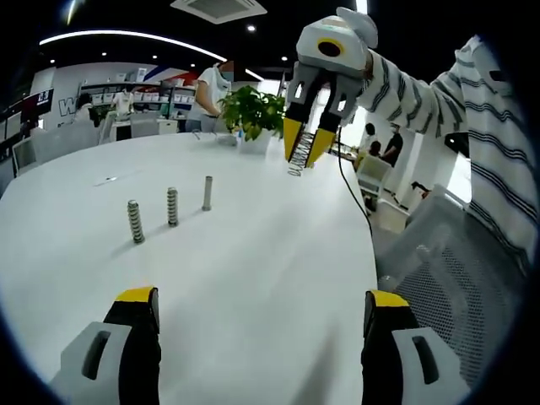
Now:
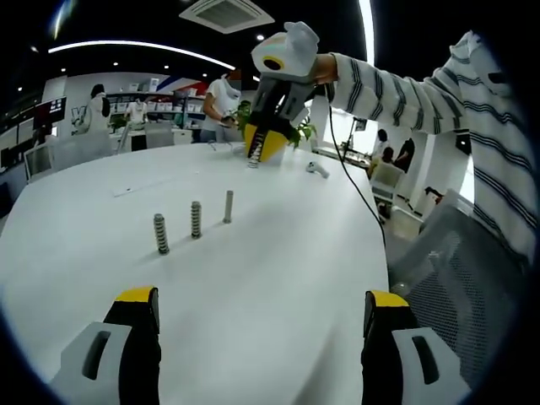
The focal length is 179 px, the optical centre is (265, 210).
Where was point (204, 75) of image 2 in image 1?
[192, 65]
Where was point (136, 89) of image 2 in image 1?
[123, 80]
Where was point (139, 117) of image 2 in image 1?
[125, 108]
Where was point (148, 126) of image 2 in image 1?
[133, 116]
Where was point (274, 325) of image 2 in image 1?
[254, 321]
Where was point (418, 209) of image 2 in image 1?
[404, 203]
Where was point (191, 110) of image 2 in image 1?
[178, 100]
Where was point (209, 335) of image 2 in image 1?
[184, 332]
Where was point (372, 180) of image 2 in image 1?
[358, 172]
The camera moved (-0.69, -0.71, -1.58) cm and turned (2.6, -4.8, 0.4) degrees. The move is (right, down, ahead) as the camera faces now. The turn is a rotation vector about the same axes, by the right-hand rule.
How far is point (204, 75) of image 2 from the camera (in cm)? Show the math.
Same point in image 1: (192, 65)
Lens distortion: too large to triangulate
Depth by eye ~ 464.8 cm
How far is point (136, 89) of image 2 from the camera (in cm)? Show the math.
Same point in image 1: (123, 80)
Lens distortion: too large to triangulate
Depth by eye ~ 339.3 cm
